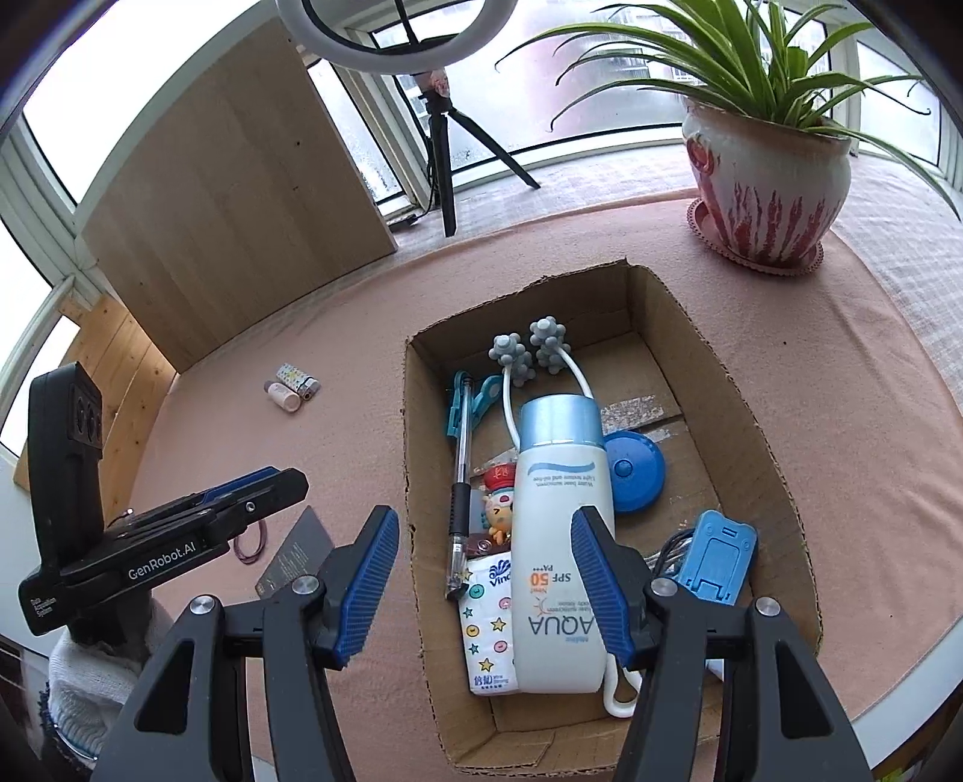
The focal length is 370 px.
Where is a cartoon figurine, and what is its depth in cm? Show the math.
Location: (499, 479)
Opposite edges: (494, 540), (500, 464)
Apparent size = sqrt((500 - 494)**2 + (540 - 464)**2) = 76 px
Actual size ~ 4.5 cm
Distance = focal length * actual size / apparent size = 370 * 4.5 / 76 = 21.9 cm
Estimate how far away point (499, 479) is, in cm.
21.3
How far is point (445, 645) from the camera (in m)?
0.146
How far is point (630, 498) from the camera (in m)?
0.182
